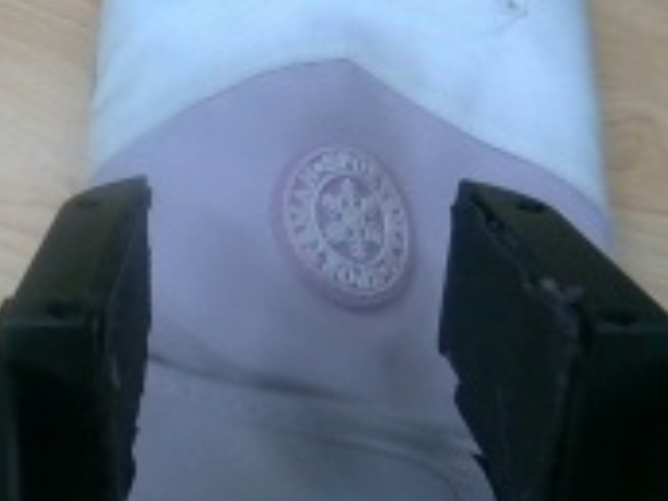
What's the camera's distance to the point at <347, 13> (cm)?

Approximately 16.7 centimeters.

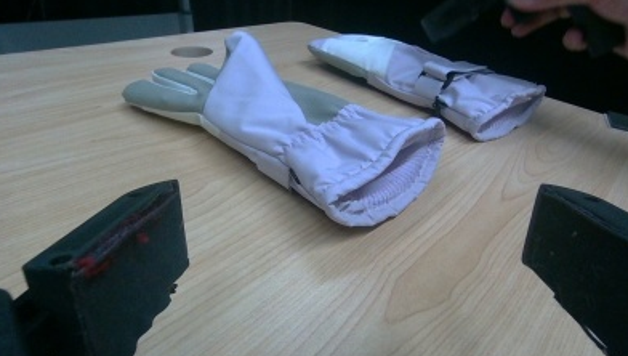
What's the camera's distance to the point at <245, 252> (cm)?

Approximately 17.2 centimeters.

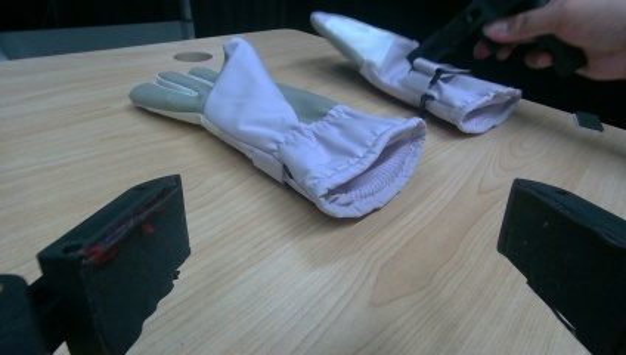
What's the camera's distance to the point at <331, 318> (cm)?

Approximately 13.9 centimeters.

